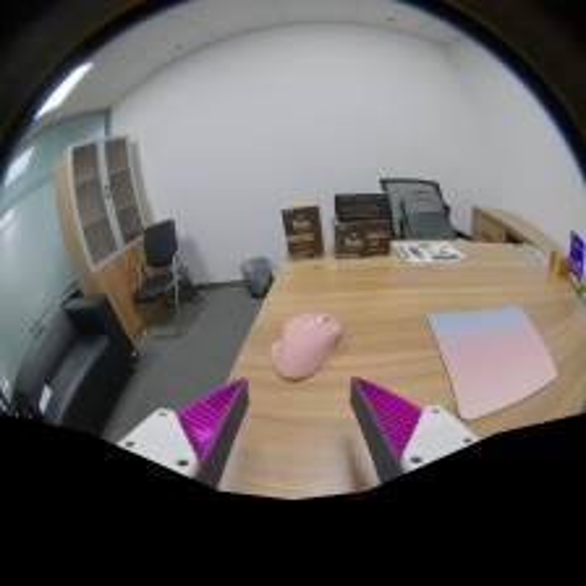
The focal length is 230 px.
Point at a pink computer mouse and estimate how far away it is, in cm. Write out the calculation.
Position in the image: (307, 344)
Edge pixels: (283, 330), (326, 360)
Apparent span = sqrt((326 - 283)^2 + (360 - 330)^2) = 52 px
Actual span ≈ 7.3 cm
Depth = focal length * actual span / apparent span = 230 * 7.3 / 52 = 32.3 cm
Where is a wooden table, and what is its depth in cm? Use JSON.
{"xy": [367, 294], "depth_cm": 44.2}
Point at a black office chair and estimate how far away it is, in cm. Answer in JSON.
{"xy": [414, 205], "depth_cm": 111.3}
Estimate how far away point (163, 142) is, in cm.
150.6
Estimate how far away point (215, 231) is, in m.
1.95
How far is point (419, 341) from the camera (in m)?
0.31
